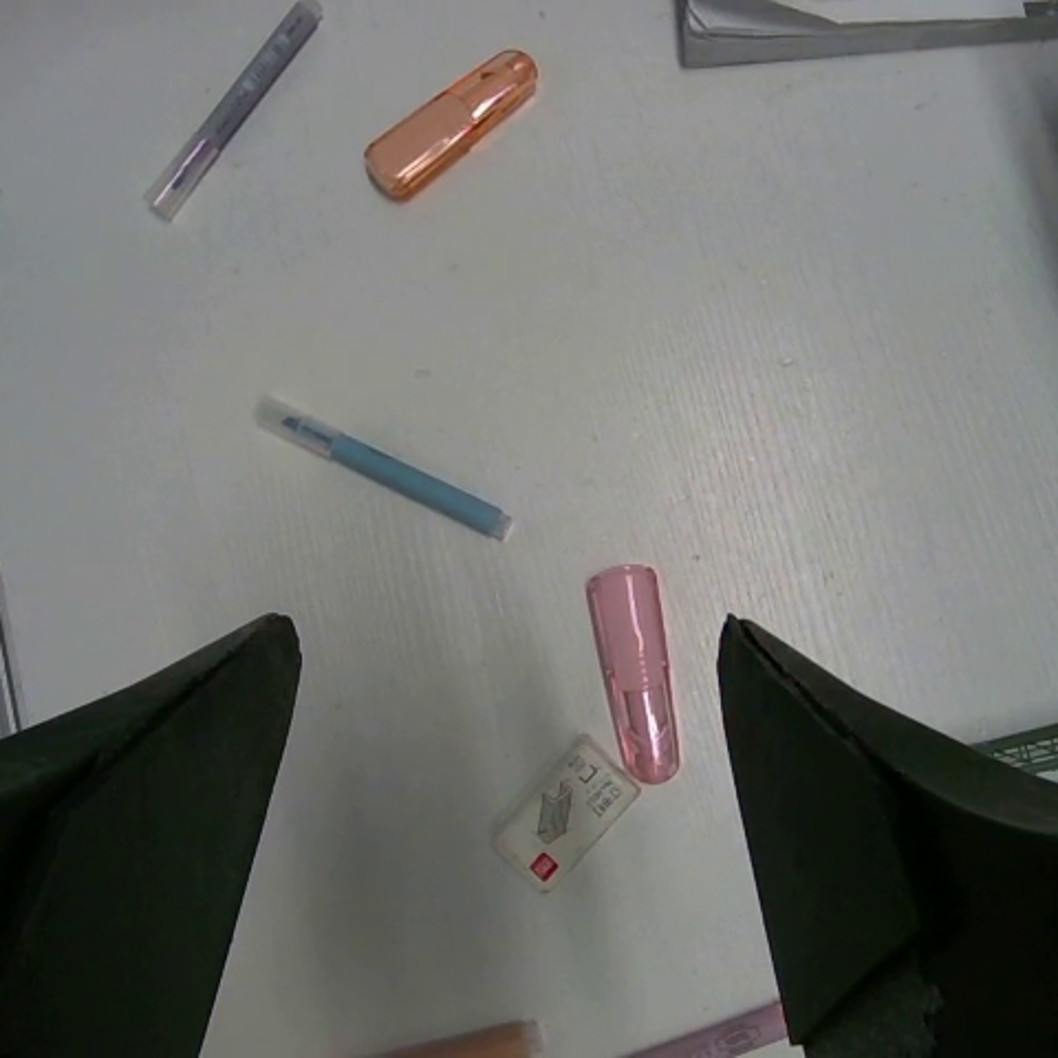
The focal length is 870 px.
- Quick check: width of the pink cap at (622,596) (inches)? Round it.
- 1 inch, roughly.
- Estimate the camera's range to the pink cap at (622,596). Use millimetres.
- Approximately 343 millimetres.
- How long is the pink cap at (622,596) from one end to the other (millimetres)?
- About 84 millimetres, I think.
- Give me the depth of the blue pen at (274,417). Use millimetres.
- About 371 millimetres.
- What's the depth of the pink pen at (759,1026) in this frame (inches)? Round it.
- Around 13 inches.
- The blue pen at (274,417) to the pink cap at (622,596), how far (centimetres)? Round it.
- Around 17 centimetres.
